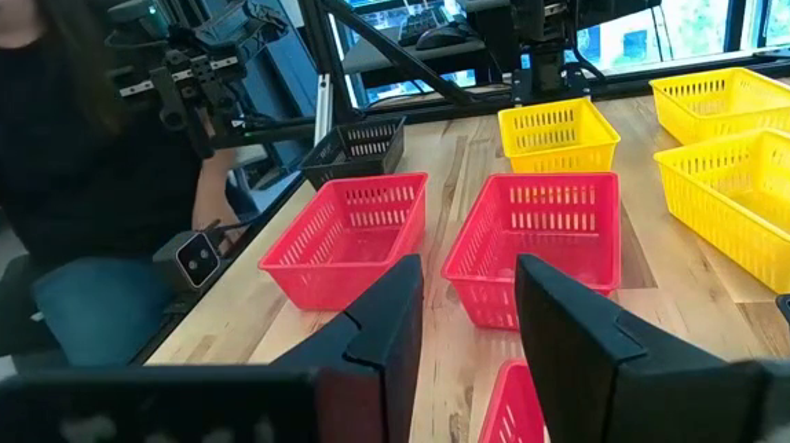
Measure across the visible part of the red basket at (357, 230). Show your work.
Real size ≈ 16.7 cm
Edges: (287, 295), (414, 174)
Apparent size = sqrt((414 - 287)^2 + (295 - 174)^2) = 175 px
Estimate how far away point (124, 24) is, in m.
0.642
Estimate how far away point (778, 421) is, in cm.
3.6
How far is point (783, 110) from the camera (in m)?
0.462
